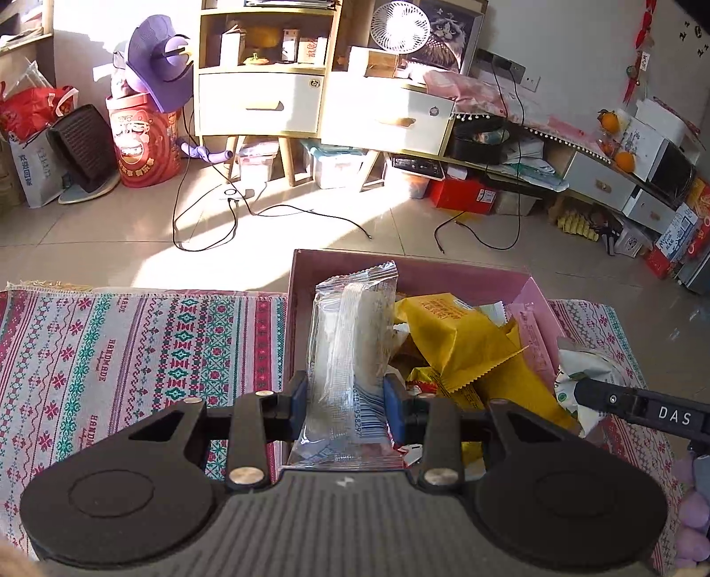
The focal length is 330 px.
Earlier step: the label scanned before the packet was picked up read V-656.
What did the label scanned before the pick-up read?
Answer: The scanned label read V-656.
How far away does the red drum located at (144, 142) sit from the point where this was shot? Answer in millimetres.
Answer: 861 millimetres.
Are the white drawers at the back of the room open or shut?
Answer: The white drawers are shut.
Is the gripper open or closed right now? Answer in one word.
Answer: Closed
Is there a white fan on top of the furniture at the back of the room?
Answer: Yes, a white fan is sitting up there.
